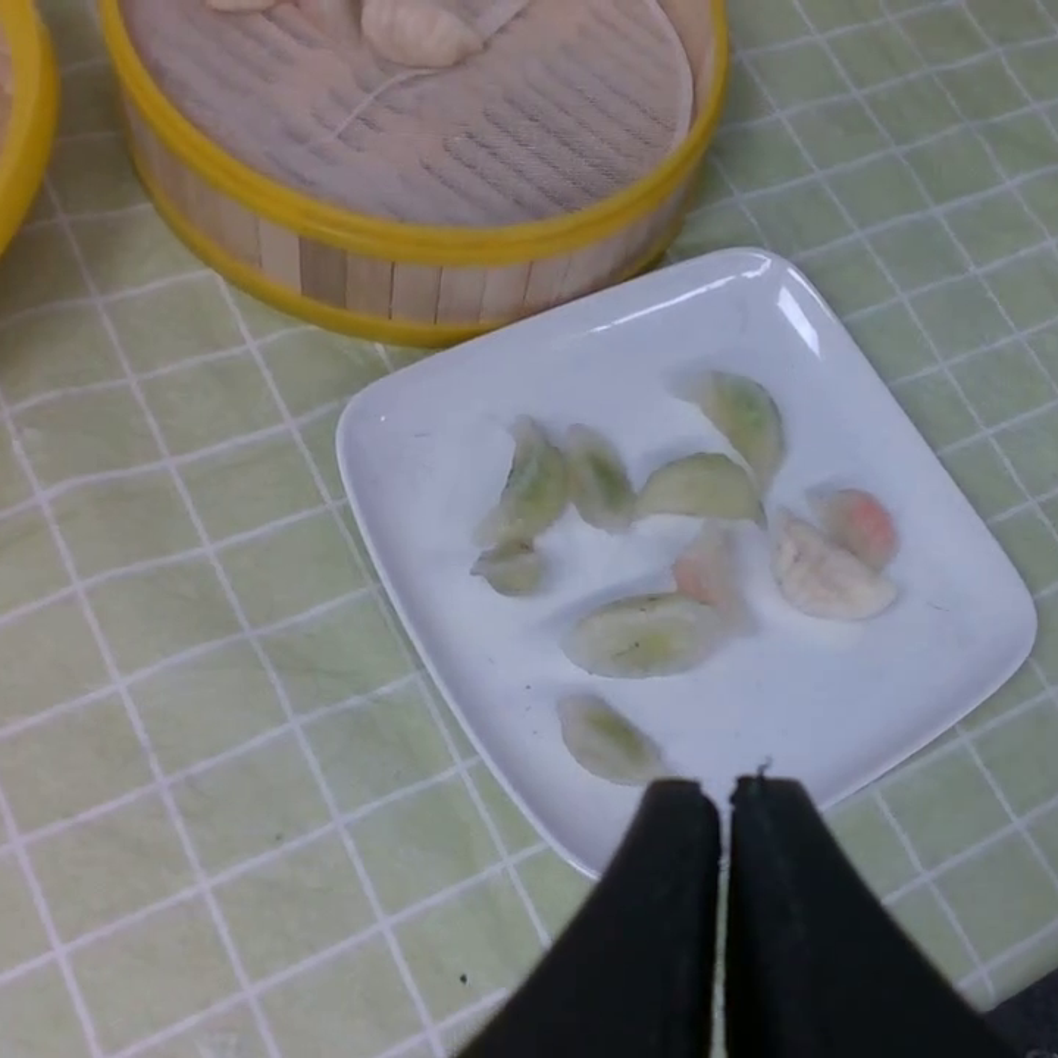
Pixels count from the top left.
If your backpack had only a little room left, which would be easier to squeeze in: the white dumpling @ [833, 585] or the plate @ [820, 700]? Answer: The white dumpling.
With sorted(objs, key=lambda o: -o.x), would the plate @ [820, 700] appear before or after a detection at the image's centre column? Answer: Before.
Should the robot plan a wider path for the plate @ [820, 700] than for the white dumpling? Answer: Yes.
